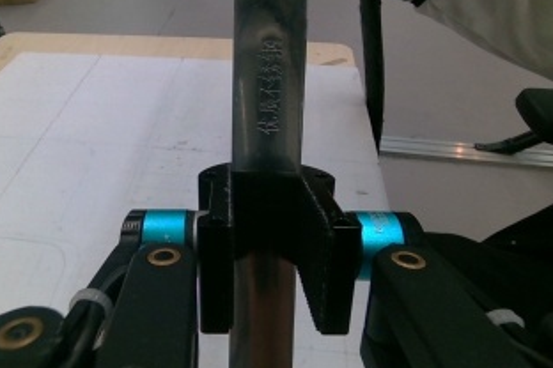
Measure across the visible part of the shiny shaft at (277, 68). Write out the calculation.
Physical size ≈ 1.8 cm
Edges: (235, 67), (304, 69)
Size in the image = √((304 - 235)² + (69 - 67)²) = 69 px
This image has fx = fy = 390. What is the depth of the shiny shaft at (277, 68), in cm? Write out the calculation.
Depth = focal length × physical size / size in the image = 390 × 1.8 / 69 = 10.2 cm
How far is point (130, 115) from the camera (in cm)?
46.6
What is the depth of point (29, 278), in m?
0.315
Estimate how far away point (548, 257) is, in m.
0.434
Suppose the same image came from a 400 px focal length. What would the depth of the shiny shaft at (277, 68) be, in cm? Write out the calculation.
Depth = focal length × physical size / size in the image = 400 × 1.8 / 69 = 10.4 cm
